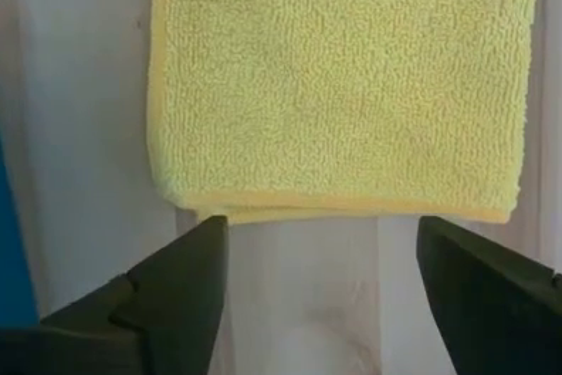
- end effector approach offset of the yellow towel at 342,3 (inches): 3.7
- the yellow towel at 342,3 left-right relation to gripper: right
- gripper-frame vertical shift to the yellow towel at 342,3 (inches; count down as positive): -1.9
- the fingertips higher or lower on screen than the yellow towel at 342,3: lower
